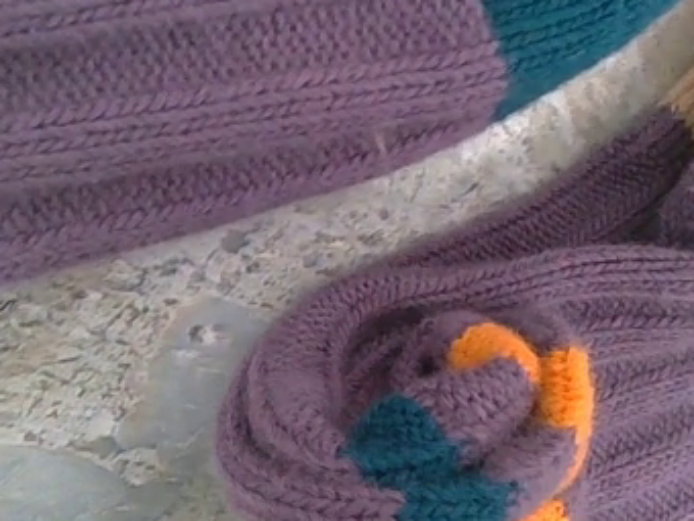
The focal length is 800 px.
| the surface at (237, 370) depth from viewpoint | 3.8 inches |
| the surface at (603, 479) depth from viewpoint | 4.2 inches |
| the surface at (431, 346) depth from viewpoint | 3.3 inches |
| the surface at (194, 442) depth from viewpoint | 3.8 inches |
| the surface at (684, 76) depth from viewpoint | 4.3 inches |
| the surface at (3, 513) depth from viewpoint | 3.6 inches |
